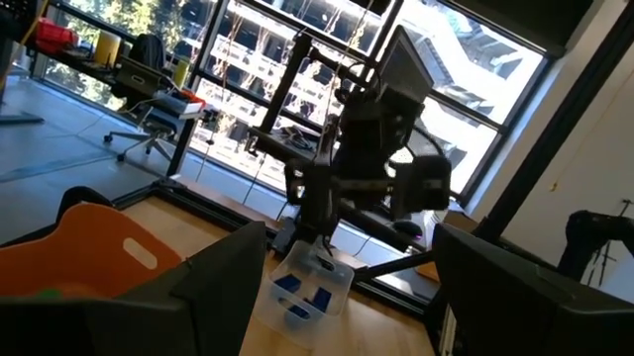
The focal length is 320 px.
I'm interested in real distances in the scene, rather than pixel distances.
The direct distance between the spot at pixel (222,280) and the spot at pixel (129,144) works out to 372.3 cm.
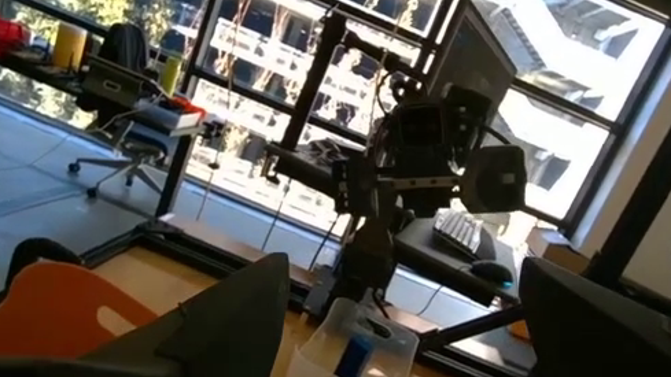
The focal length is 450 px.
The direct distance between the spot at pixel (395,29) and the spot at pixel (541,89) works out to 124.7 cm.
